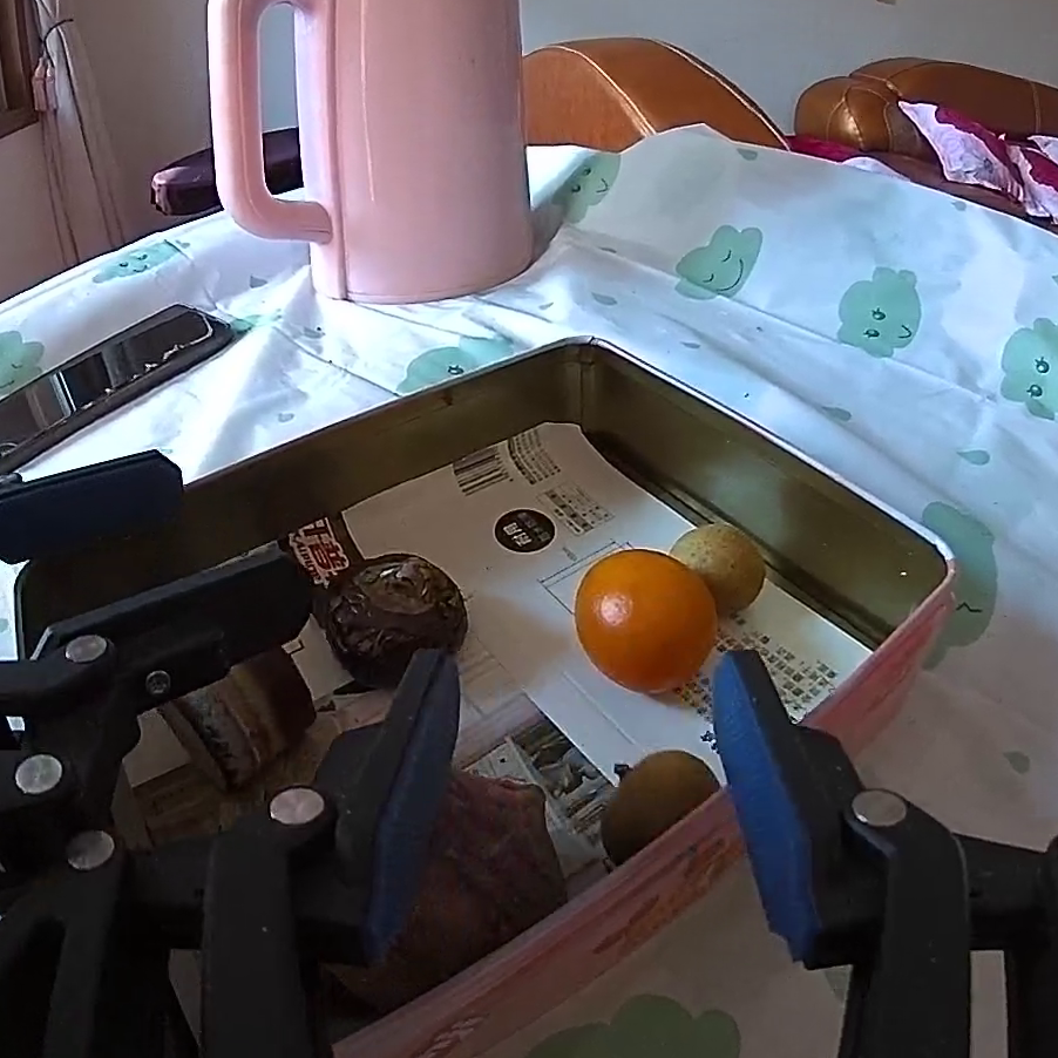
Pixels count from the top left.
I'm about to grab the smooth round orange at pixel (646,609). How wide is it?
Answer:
Roughly 3.4 centimeters.
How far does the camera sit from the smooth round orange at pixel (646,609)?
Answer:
Roughly 16.8 centimeters.
